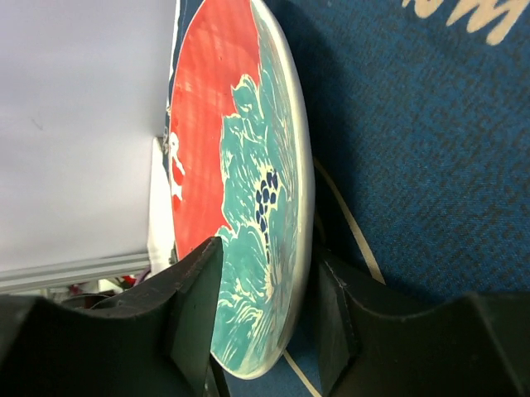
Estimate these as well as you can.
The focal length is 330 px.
lateral offset of the plate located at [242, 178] from the gripper fingers (inches)? Reply in plain English.
Answer: The side-to-side move that centers the gripper on the plate is 0.5 in left.
How far is it, along the gripper's heading, from the fingertips to the plate (inches)? Reply in plain English.
Answer: Counting only the direction the gripper points, the plate is ahead of the jaw tips by 2.1 in.
